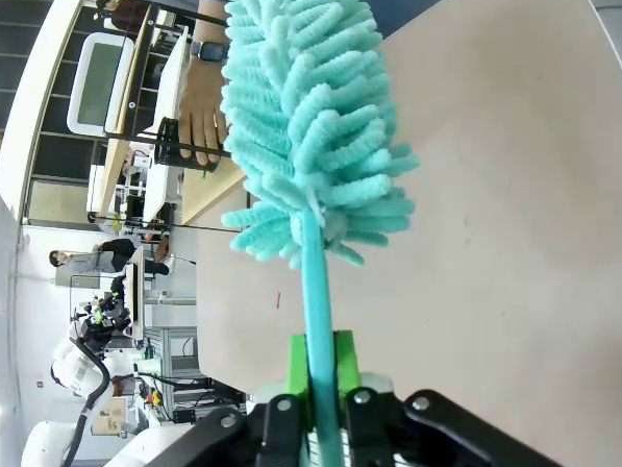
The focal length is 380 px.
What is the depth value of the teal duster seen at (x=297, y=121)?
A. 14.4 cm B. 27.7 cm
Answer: A. 14.4 cm
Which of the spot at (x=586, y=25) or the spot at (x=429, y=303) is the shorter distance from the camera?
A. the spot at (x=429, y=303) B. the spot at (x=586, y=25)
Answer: B. the spot at (x=586, y=25)
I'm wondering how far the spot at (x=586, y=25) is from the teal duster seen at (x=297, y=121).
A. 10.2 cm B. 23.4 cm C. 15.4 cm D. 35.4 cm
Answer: D. 35.4 cm
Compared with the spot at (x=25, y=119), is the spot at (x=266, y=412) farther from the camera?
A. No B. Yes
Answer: A. No
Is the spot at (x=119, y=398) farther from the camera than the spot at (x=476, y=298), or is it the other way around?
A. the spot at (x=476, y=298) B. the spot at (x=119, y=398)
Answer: B. the spot at (x=119, y=398)
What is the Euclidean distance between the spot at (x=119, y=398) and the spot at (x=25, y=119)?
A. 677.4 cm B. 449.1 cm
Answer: B. 449.1 cm
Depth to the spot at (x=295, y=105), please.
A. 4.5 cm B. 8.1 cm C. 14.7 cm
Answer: C. 14.7 cm
